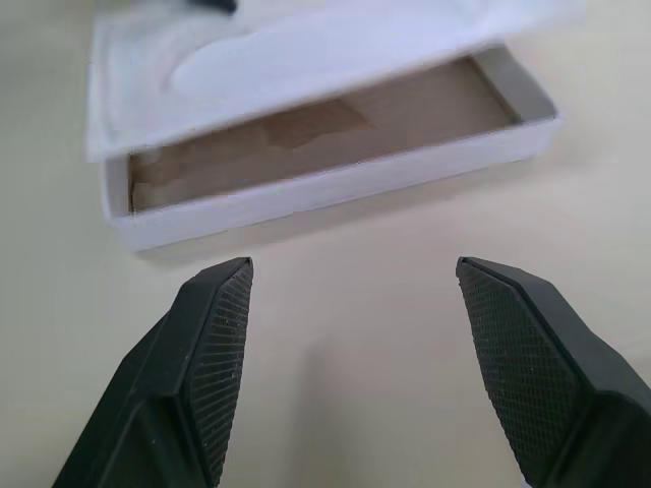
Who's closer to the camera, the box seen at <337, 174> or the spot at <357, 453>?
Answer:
the spot at <357, 453>
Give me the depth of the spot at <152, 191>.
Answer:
0.166 m
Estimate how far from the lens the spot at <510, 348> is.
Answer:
0.075 m
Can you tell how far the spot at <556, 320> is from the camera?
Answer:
0.066 m
